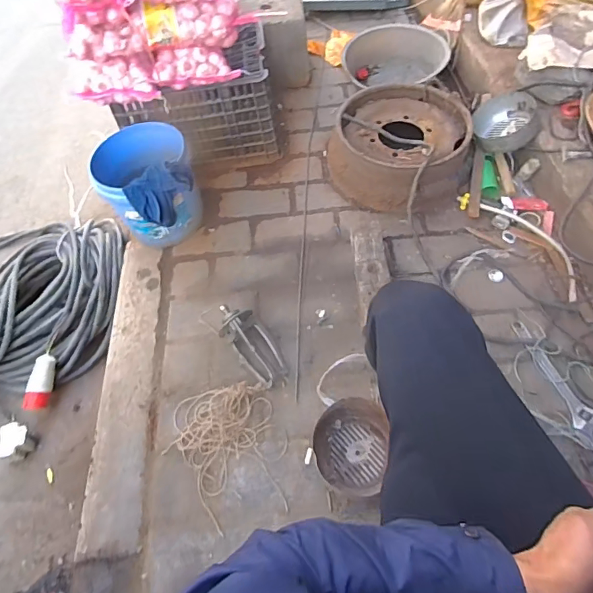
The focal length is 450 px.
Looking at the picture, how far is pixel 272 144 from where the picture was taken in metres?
1.430

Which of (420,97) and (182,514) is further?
(420,97)

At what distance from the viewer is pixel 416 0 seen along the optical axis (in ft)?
6.299

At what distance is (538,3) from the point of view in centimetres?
134.0

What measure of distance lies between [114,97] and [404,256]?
0.924 metres

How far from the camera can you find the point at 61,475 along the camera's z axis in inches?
49.24

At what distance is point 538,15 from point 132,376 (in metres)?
1.662

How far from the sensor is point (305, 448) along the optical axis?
3.359 feet

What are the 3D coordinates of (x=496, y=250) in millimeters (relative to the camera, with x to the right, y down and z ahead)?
(529, -134, 1196)

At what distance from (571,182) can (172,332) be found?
111.4cm

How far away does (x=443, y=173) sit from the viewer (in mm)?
1291

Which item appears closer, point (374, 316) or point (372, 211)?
point (374, 316)

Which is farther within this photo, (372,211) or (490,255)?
(372,211)

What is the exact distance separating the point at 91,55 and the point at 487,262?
3.871ft

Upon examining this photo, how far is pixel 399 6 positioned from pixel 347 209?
1311mm

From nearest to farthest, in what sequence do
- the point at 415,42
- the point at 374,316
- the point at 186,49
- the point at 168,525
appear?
1. the point at 374,316
2. the point at 168,525
3. the point at 186,49
4. the point at 415,42

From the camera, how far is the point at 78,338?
1.337m

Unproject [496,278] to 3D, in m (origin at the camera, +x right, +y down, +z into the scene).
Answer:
(0.517, -0.060, 1.181)

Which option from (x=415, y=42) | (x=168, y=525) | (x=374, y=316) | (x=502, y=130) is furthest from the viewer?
(x=415, y=42)

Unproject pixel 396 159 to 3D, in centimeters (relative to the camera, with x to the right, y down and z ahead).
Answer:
(29.0, -41.0, 126.7)

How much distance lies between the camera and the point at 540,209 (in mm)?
1248

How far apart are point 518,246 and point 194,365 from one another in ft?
3.002

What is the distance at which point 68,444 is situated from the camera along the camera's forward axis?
4.234 ft
